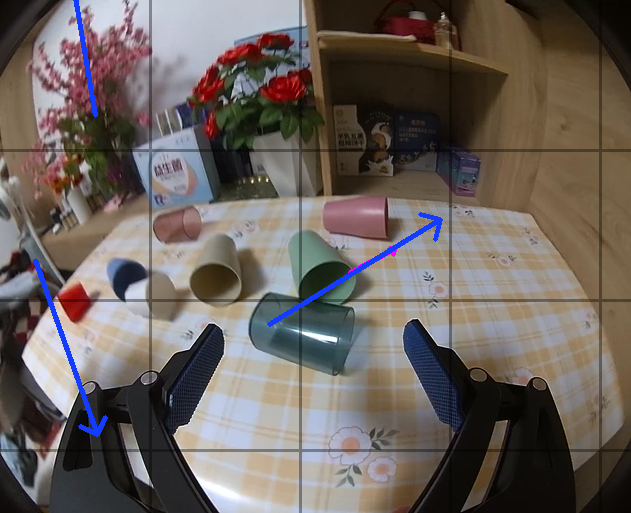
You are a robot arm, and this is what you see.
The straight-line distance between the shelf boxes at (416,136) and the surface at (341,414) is 76.3 centimetres.
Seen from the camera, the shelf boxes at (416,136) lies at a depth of 64.4 centimetres.
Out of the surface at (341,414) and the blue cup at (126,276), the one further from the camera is the blue cup at (126,276).
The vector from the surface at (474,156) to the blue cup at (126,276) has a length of 84.6 centimetres.
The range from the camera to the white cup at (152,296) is 28.0 centimetres.
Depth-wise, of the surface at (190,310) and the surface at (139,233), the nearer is the surface at (190,310).
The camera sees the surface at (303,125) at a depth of 39.7 centimetres.
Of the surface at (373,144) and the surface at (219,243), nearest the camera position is the surface at (219,243).
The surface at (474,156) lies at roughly 51.6 centimetres from the camera.
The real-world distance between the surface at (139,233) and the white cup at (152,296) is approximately 38.1 centimetres.
